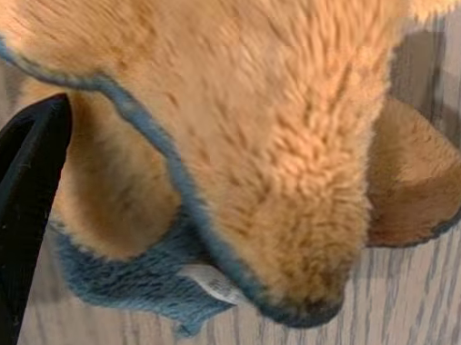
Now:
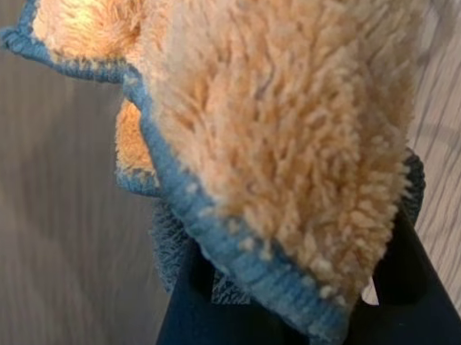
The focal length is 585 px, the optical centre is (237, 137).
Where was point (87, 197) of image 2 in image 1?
out of view
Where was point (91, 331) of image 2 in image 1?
out of view
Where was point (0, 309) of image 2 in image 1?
out of view
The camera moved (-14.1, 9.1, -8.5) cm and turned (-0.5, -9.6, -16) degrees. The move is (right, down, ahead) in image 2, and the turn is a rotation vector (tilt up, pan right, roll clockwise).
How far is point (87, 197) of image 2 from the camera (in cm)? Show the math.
In image 1: out of view, so can't triangulate
Depth by eye ≈ 36.6 cm
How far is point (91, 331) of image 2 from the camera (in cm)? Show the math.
In image 1: out of view, so can't triangulate
Depth by eye ≈ 42.5 cm
